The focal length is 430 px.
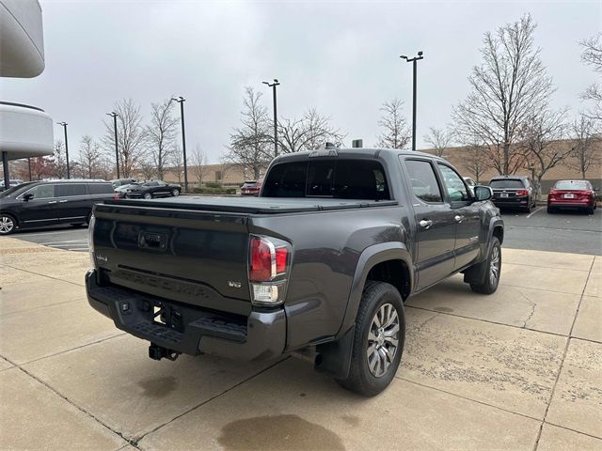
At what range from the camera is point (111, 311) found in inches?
121

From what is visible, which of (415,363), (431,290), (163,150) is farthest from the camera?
(163,150)

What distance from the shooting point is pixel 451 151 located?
44938 millimetres

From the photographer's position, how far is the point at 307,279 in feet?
8.32

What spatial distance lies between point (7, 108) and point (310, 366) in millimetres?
18894

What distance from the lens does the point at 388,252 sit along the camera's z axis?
326 cm

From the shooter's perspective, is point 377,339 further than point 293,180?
No

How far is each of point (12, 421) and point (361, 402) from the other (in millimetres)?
2384

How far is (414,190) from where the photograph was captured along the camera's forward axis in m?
4.06

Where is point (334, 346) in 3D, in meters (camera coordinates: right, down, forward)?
(0.23, 0.82, 2.87)

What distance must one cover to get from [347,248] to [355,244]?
10 cm

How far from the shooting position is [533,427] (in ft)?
9.07

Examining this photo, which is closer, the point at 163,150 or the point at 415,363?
the point at 415,363

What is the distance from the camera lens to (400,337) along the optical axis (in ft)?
11.3

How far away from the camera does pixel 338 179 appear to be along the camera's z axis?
4273 millimetres

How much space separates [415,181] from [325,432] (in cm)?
247

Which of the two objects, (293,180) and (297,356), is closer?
(297,356)

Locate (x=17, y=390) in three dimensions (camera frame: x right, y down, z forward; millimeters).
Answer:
(-2183, 1271, 3279)

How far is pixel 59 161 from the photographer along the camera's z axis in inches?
2251

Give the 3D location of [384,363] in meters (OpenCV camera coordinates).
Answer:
(0.64, 1.06, 3.28)

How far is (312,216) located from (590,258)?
27.7 feet

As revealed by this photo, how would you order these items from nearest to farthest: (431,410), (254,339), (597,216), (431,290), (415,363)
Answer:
(254,339), (431,410), (415,363), (431,290), (597,216)

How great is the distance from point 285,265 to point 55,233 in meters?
14.0
